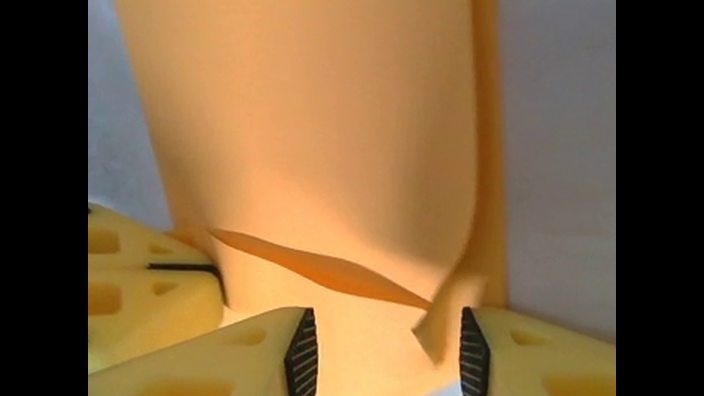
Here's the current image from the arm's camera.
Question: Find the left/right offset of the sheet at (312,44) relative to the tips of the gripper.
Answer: left: 13 millimeters

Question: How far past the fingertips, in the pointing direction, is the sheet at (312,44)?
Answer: 28 millimeters

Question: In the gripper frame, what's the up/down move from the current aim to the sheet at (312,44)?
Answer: up: 38 millimeters

